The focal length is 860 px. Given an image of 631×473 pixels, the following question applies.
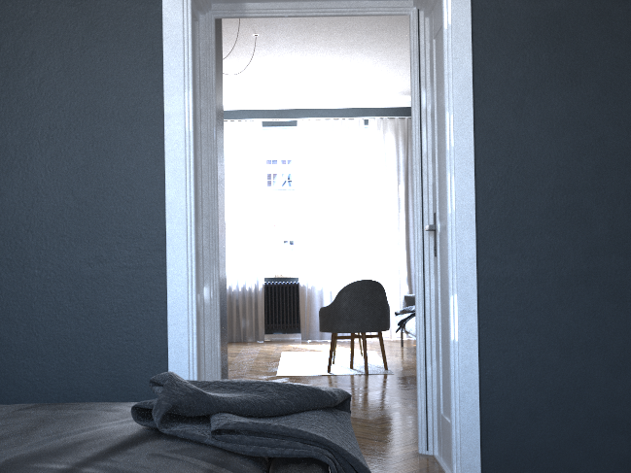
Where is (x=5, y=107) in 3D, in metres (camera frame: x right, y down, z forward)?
(-1.19, -0.49, 3.30)

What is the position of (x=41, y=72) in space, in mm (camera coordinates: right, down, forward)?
(-1049, -628, 3306)

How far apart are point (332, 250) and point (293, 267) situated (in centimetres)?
69

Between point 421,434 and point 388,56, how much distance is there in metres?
5.19

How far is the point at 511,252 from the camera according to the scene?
3310mm

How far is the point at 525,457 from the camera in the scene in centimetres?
328

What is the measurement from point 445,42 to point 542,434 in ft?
5.08

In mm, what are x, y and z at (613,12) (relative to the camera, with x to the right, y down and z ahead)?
(1146, -864, 3348)

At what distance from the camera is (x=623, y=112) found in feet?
10.9

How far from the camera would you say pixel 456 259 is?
3279mm

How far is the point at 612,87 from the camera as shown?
10.9ft

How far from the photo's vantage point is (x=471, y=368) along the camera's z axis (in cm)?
326

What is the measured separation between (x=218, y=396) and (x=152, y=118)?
1.82 m

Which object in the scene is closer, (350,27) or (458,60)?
(458,60)

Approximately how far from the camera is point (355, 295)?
24.0 ft

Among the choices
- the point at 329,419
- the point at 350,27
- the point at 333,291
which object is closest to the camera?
the point at 329,419

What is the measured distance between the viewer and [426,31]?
13.8 ft

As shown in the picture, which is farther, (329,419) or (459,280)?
(459,280)

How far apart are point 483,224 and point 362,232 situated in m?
7.44

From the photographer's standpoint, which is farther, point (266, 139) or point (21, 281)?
point (266, 139)

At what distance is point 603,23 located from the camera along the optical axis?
11.0 ft

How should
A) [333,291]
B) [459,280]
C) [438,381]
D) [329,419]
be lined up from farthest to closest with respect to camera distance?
[333,291] → [438,381] → [459,280] → [329,419]

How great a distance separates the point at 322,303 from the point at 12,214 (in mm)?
7630
